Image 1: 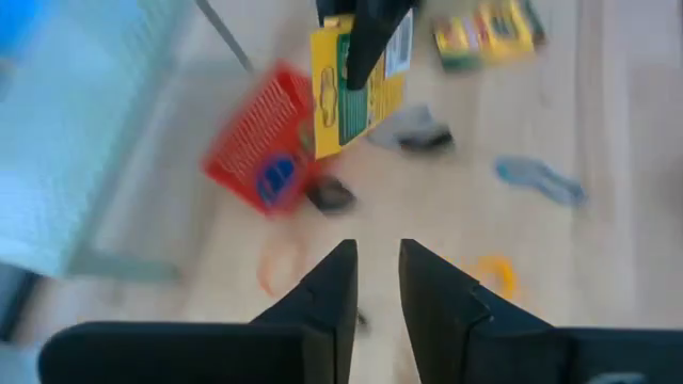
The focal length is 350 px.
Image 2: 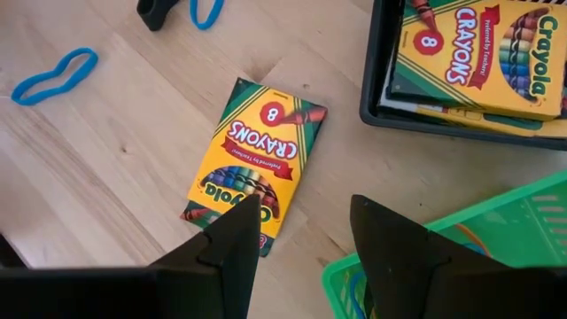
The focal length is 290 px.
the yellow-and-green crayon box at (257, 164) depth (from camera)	201 mm
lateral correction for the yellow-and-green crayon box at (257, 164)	left 28 mm
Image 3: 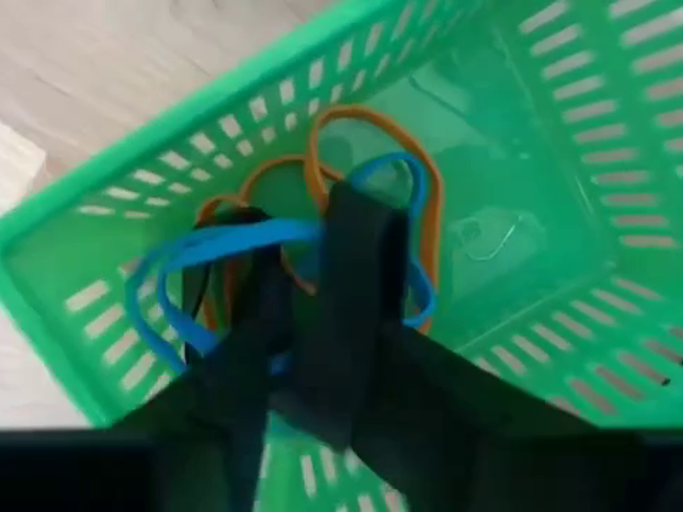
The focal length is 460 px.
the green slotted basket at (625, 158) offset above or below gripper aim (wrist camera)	up 36 mm
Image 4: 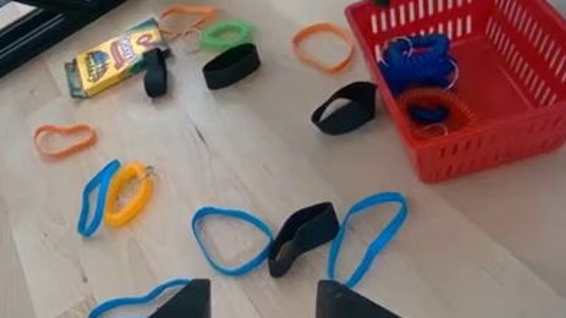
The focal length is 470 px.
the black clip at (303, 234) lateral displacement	right 39 mm
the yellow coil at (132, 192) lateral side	left
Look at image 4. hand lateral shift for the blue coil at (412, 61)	right 123 mm
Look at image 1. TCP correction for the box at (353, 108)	left 6 mm / up 34 mm
